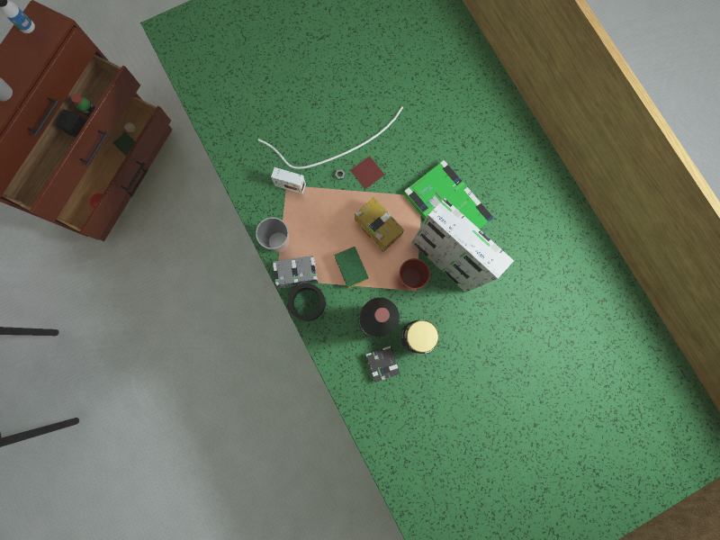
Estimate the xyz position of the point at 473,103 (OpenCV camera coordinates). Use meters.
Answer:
(0.339, -0.497, 1.380)

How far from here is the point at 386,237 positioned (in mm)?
1238

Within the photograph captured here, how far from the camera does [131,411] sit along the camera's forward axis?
75.56 inches

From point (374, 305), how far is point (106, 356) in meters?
1.47

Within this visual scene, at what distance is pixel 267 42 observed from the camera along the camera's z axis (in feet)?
4.58

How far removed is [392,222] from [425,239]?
109 millimetres

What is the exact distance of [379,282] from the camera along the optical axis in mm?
1290

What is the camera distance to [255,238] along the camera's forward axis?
1302 mm

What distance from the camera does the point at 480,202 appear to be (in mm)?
1304

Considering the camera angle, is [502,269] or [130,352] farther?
[130,352]

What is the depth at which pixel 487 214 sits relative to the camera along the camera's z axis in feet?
4.26

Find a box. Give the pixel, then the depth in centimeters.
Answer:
(295, 272), 121.5 centimeters

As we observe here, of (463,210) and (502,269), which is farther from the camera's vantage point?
(463,210)

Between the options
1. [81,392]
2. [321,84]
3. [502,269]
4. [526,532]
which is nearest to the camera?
[502,269]

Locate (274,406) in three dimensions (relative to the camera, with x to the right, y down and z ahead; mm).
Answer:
(-359, 569, 1934)

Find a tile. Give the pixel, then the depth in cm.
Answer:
[367,172], 133.7 cm

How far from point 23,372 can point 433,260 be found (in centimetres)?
179.2

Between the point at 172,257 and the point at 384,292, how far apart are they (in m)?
1.16

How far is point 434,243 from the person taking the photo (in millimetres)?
1153
